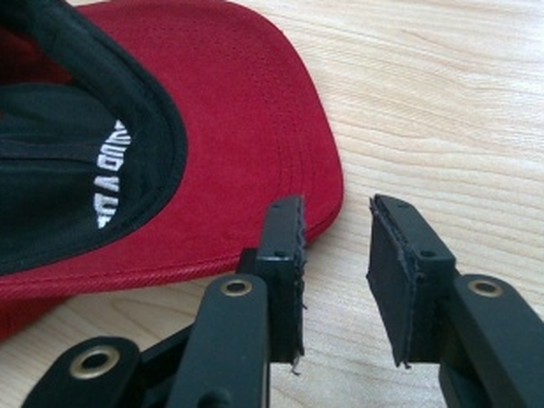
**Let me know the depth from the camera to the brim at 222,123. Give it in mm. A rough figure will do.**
197 mm

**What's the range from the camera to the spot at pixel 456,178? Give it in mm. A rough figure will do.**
173 mm

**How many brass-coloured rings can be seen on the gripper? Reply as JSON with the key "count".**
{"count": 3}

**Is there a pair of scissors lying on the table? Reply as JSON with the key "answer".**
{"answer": "no"}

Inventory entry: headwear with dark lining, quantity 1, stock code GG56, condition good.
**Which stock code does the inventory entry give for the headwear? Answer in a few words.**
Stock code GG56

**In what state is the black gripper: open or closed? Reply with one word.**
Open

